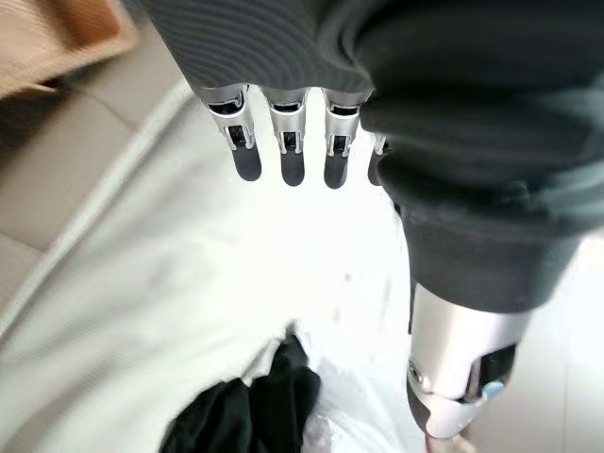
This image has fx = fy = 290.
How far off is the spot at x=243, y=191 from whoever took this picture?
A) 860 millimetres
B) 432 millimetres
B
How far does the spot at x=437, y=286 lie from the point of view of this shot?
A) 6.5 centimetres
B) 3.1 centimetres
A
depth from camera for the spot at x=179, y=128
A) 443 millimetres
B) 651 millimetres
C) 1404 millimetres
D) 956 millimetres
A
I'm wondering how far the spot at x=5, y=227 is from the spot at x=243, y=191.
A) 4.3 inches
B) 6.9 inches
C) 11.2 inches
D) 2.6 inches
C
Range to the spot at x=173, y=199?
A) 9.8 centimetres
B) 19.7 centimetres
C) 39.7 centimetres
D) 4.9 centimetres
C
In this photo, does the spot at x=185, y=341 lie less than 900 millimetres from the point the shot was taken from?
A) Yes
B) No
A
